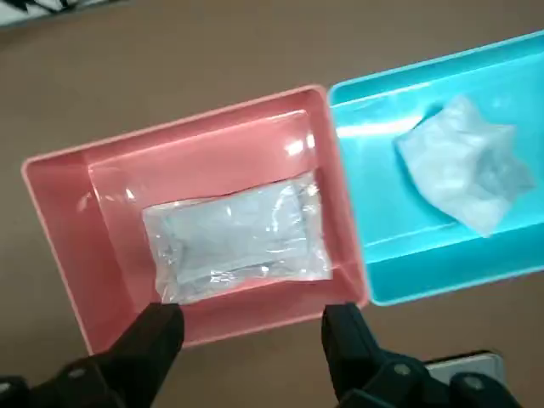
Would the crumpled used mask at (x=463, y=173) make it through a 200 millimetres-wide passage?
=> yes
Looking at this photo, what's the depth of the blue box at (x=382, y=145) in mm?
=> The distance between the camera and the blue box at (x=382, y=145) comes out to 431 millimetres.
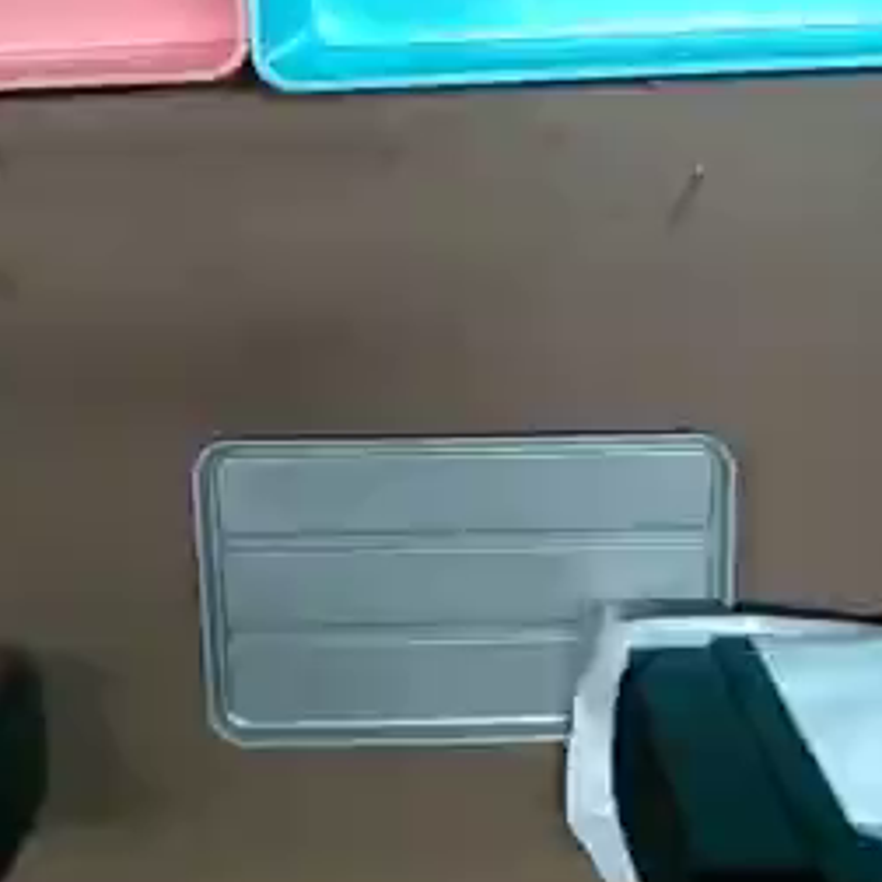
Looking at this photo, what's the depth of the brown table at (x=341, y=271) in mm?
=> The distance between the camera and the brown table at (x=341, y=271) comes out to 585 millimetres.
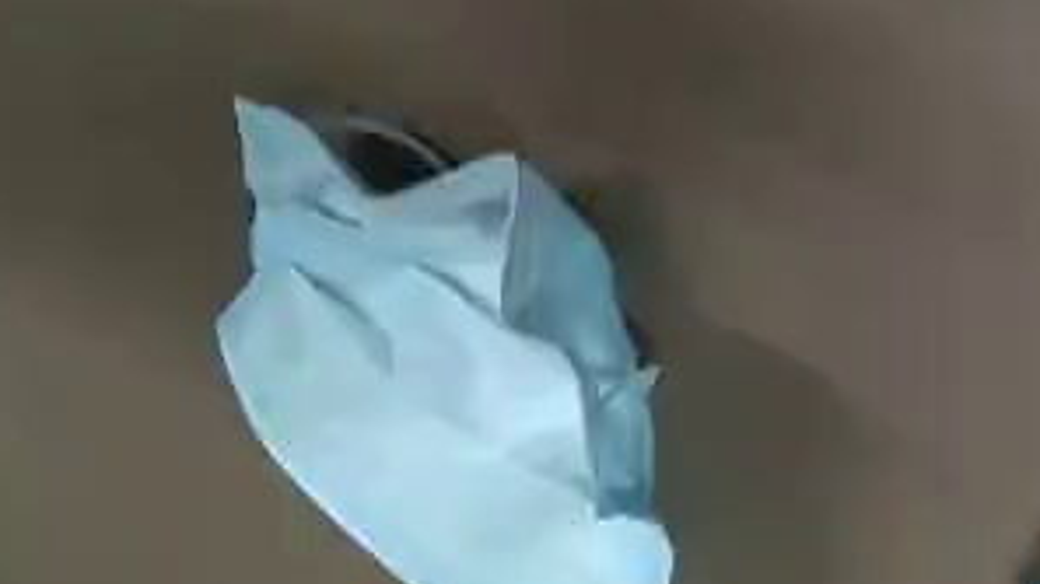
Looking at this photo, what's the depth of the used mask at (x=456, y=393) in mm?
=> The distance between the camera and the used mask at (x=456, y=393) comes out to 338 millimetres.
